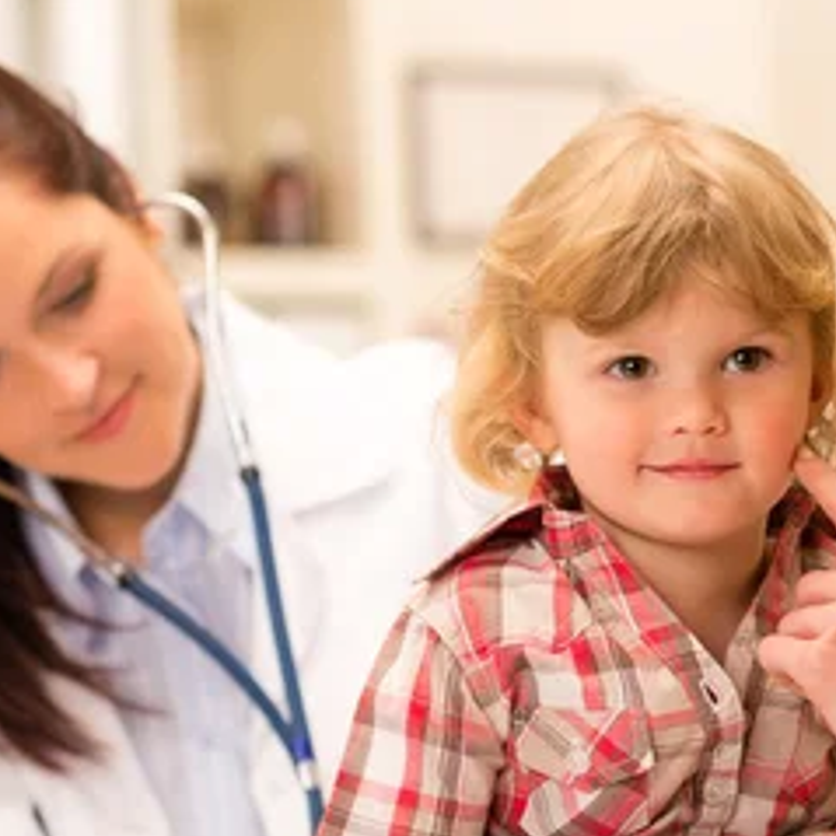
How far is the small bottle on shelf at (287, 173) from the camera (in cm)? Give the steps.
Endpoints: (287, 114), (286, 248)
Actual size ~ 19.6 cm
Size in the image = sqrt((287 - 286)**2 + (248 - 114)**2) = 134 px
Focal length ~ 2300 px
Distance = focal length * actual size / size in the image = 2300 * 19.6 / 134 = 336.4 cm
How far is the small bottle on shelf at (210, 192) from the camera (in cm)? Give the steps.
Endpoints: (212, 140), (225, 239)
Actual size ~ 14.6 cm
Size in the image = sqrt((225 - 212)**2 + (239 - 140)**2) = 100 px
Distance = focal length * actual size / size in the image = 2300 * 14.6 / 100 = 335.8 cm
